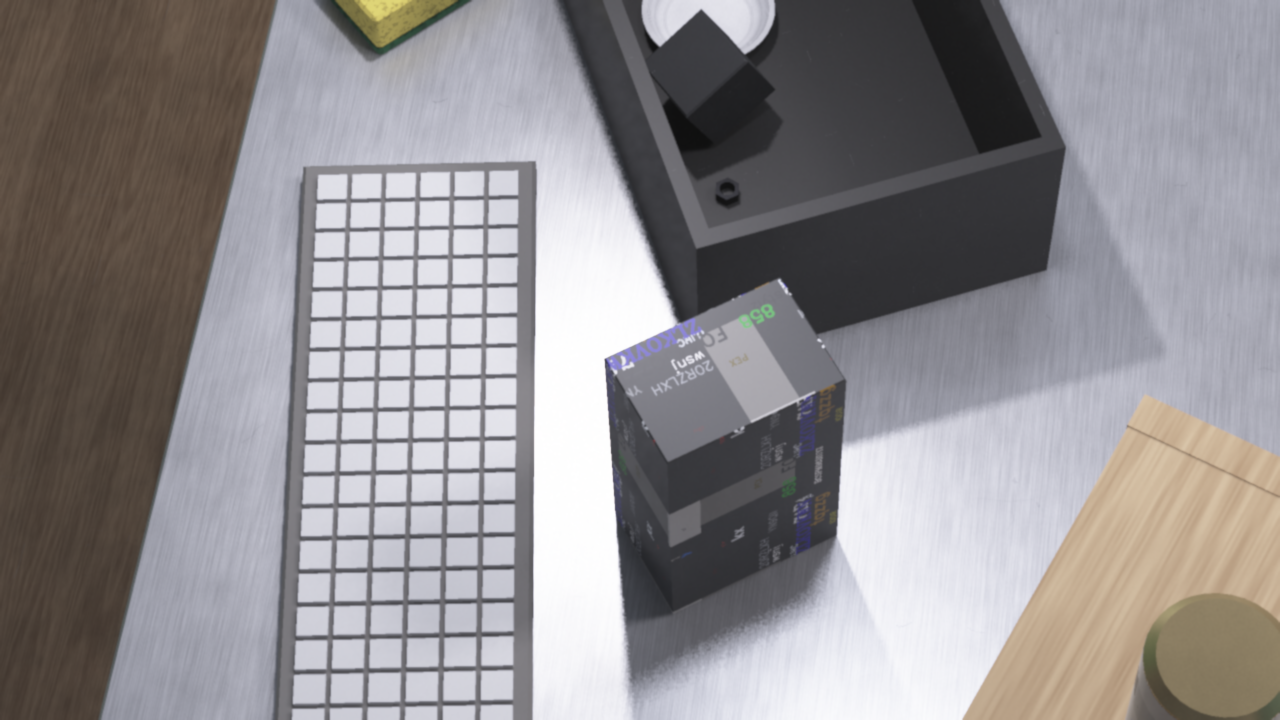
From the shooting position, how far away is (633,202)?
179.2cm

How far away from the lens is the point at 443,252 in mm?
1758

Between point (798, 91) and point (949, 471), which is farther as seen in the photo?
point (798, 91)

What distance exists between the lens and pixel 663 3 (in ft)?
6.07

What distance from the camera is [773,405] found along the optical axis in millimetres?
1537

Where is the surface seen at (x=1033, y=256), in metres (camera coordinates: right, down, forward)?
(0.213, -0.056, 1.745)

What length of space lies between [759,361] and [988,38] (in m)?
0.27

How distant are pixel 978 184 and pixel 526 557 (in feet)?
0.99

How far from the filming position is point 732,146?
180.5 centimetres

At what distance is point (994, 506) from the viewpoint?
169.0cm

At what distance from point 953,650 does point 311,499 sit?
13.49 inches

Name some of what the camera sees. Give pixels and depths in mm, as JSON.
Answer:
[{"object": "block", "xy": [708, 77], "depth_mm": 1763}, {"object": "keyboard", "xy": [412, 446], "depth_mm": 1701}]

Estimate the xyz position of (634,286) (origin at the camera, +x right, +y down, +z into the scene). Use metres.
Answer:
(-0.003, -0.040, 1.764)

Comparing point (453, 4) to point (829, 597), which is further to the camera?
point (453, 4)

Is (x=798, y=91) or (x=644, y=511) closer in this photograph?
(x=644, y=511)

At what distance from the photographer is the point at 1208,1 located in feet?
6.07

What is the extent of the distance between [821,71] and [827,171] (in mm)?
68

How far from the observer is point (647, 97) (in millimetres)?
1681
